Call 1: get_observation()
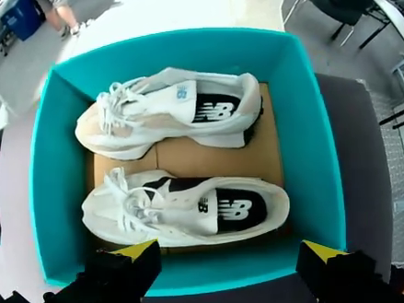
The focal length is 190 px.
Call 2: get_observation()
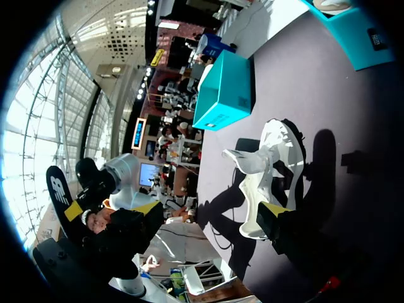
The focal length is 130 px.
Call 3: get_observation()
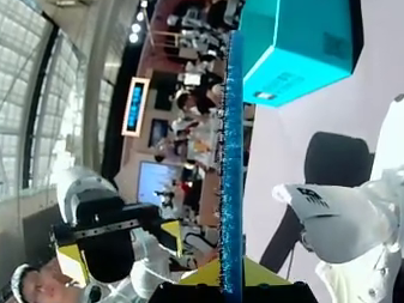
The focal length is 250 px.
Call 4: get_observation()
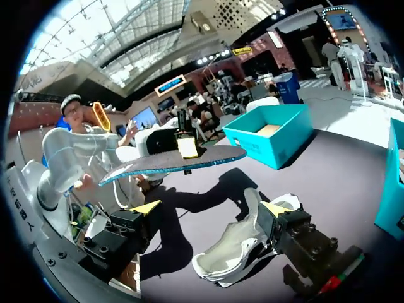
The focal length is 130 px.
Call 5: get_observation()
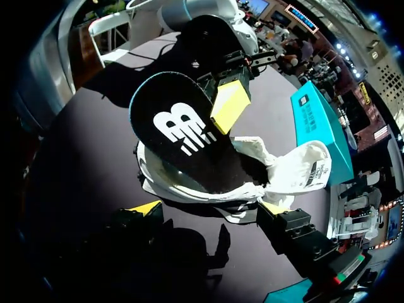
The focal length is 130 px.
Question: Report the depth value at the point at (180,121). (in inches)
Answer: 2.9 inches

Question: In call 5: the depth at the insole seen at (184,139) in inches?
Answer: 3.1 inches

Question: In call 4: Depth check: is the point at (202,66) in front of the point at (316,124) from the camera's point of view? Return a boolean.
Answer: False

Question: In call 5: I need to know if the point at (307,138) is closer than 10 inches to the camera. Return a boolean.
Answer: False

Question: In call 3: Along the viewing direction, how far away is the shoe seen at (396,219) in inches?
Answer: 5.3 inches

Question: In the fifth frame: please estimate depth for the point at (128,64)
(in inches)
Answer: 9.9 inches

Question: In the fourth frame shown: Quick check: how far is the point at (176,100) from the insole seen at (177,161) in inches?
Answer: 256.5 inches

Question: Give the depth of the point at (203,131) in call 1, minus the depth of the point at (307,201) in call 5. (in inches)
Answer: -3.2 inches

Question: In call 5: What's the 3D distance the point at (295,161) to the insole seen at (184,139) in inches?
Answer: 5.4 inches

